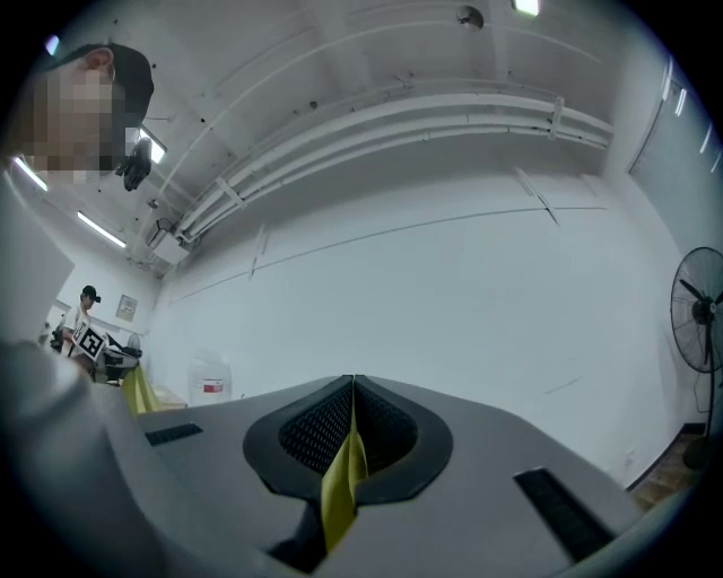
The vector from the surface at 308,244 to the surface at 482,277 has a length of 1.22 meters.
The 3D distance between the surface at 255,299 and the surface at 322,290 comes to 0.64 meters.
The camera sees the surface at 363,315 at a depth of 0.93 meters.
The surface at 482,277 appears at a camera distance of 0.80 meters.
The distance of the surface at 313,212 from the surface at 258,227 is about 0.78 meters.
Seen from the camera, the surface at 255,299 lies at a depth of 1.26 meters.
